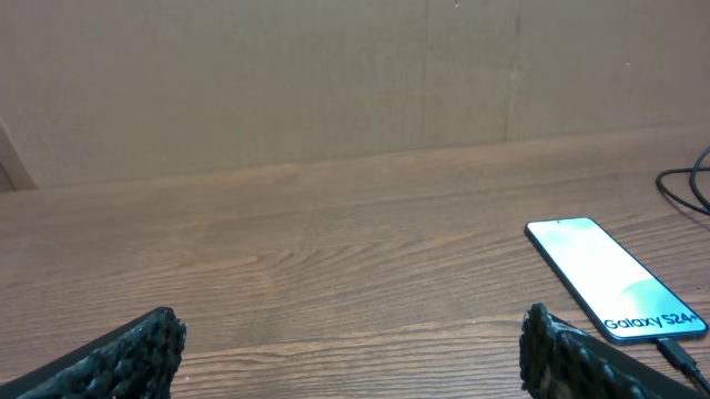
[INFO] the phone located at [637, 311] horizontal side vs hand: Right.
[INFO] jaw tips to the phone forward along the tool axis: 14.8 centimetres.
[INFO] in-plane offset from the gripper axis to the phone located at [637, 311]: 22.7 centimetres to the right / 13.5 centimetres down.
